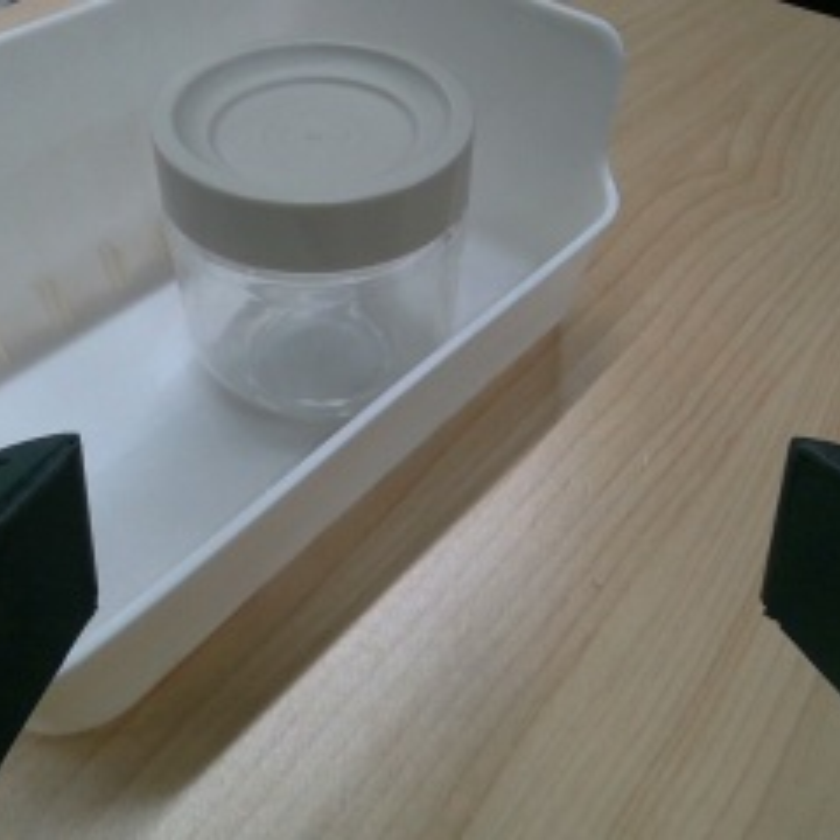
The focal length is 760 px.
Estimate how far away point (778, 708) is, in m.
0.185
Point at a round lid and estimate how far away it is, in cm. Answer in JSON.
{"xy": [316, 131], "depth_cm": 19.0}
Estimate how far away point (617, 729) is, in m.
0.182
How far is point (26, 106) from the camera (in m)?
0.219
